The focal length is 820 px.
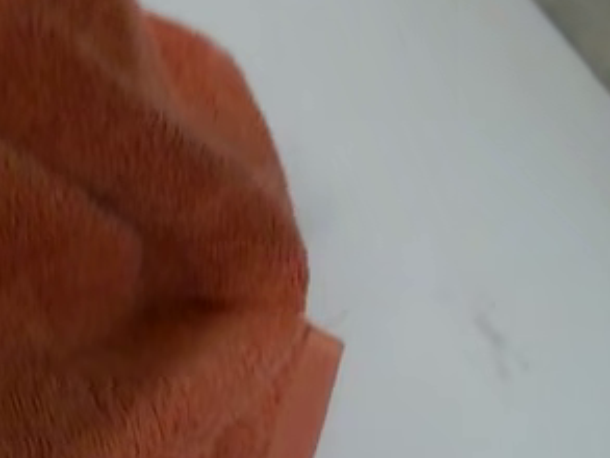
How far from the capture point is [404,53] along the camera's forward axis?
47.7 centimetres

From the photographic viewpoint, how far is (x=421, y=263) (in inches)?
14.83

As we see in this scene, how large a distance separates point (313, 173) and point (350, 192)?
0.069ft

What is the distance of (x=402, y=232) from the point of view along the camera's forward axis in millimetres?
379

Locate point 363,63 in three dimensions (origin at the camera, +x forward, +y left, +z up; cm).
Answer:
(43.7, -2.9, 8.7)

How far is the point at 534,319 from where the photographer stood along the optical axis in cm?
41.8

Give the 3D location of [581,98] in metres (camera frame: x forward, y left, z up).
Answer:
(0.648, -0.205, 0.098)

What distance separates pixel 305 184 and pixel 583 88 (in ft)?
1.28

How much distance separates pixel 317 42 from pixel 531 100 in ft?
0.70

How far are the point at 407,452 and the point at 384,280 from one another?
7.5cm

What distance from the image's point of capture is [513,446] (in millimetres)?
354

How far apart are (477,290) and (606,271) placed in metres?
0.15

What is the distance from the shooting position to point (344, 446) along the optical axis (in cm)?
28.8

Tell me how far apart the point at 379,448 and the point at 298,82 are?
0.568 ft

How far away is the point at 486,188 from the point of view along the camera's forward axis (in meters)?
0.46

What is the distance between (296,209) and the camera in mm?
336

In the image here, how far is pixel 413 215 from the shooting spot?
0.39 m

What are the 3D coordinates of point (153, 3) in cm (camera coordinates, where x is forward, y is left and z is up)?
(34.2, 6.4, 9.6)
